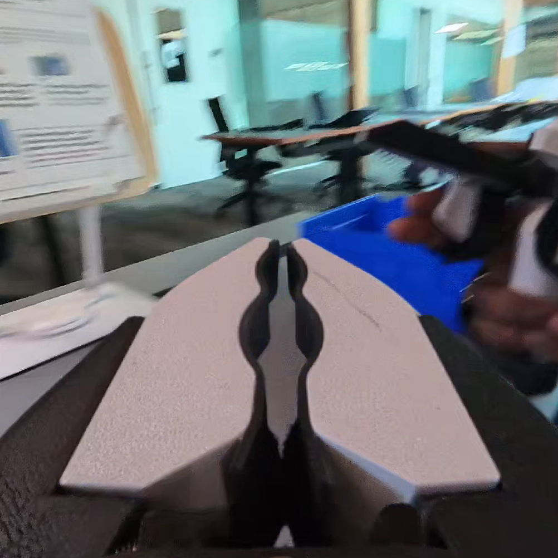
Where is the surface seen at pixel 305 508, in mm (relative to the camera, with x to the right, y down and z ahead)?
(17, 142, 277)

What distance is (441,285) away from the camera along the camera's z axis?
1.535 ft

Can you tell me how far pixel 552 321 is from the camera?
20.9 centimetres

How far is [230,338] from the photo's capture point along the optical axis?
9.0cm

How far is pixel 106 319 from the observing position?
1.839 feet

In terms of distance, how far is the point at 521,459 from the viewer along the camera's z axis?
66mm

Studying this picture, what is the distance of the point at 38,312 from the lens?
1.914 ft

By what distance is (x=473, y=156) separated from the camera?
20.3 cm

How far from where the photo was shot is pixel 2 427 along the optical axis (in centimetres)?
38.5

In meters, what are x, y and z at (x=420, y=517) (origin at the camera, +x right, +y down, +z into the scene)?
(0.019, 0.032, 0.060)

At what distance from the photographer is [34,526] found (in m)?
0.06
